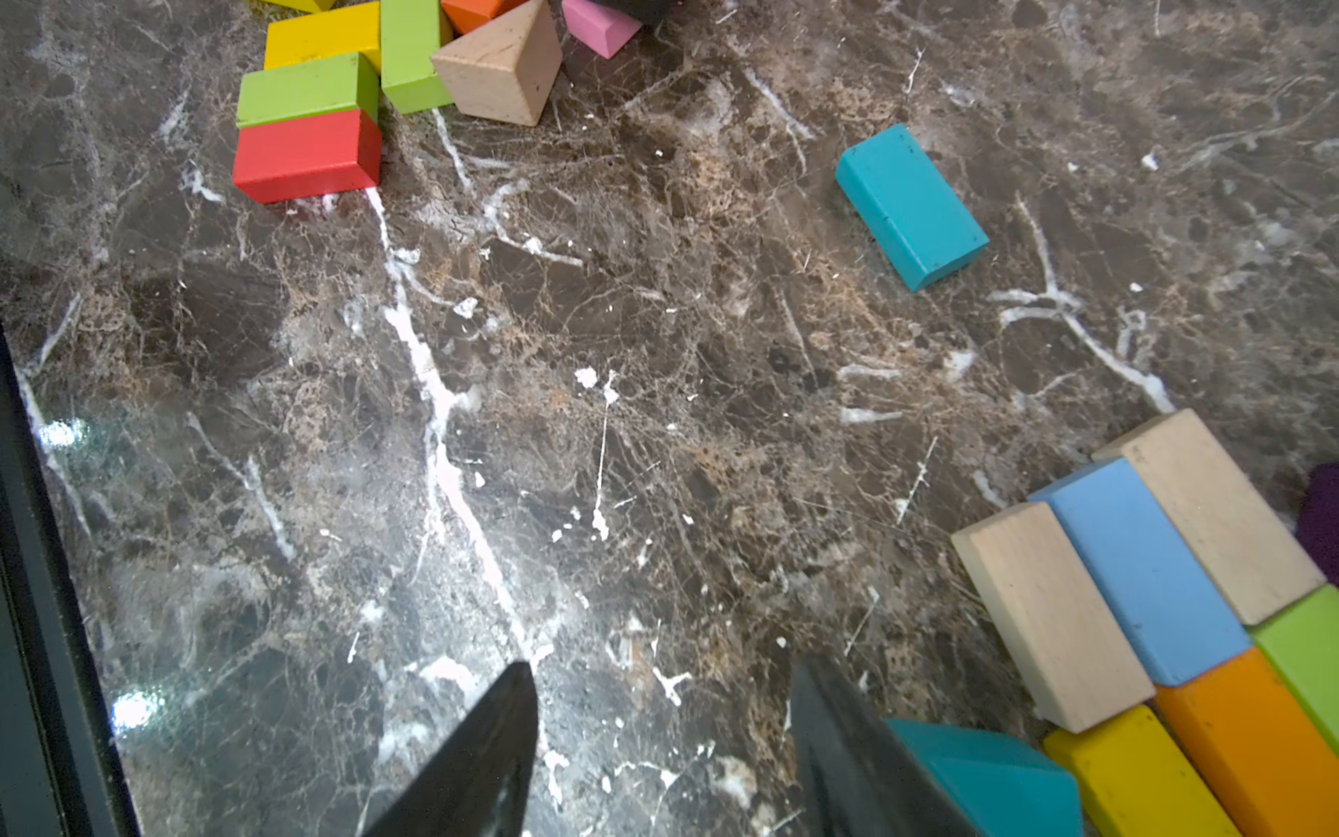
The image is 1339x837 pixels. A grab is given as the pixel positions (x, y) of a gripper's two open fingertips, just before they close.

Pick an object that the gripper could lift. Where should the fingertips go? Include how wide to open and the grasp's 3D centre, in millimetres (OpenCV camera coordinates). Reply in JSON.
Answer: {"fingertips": [[829, 252], [974, 176]], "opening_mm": 70, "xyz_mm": [99, -79, 197]}

